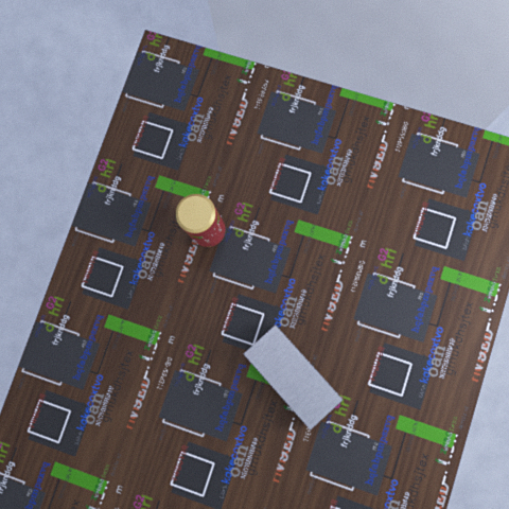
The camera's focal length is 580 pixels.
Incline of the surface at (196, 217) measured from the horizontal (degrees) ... 0
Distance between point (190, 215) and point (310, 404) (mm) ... 309
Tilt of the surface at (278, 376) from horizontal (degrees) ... 0
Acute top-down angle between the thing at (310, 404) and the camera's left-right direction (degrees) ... 48
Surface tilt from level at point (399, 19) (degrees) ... 90
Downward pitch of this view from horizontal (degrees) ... 82
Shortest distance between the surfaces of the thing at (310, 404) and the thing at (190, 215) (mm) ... 153
